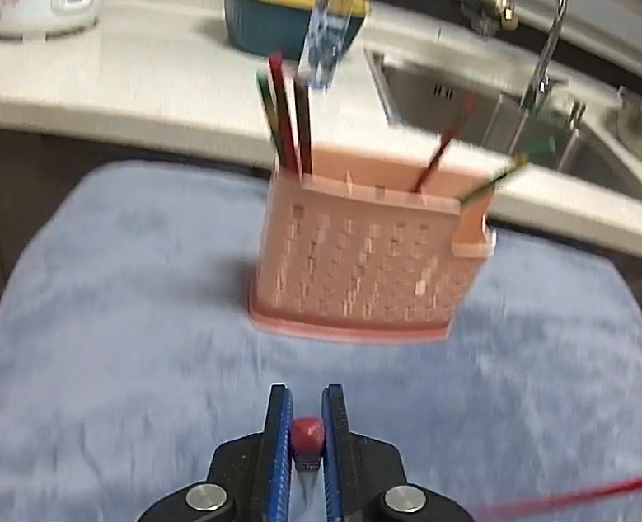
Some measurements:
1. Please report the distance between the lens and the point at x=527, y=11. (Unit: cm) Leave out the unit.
105.0
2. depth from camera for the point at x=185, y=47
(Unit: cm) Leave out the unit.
78.6
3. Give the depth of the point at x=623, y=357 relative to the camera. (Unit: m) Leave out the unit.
0.490
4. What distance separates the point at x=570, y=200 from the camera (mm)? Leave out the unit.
681
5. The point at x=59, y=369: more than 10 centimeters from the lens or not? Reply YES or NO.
YES
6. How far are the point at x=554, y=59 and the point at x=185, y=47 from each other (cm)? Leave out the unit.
94.6
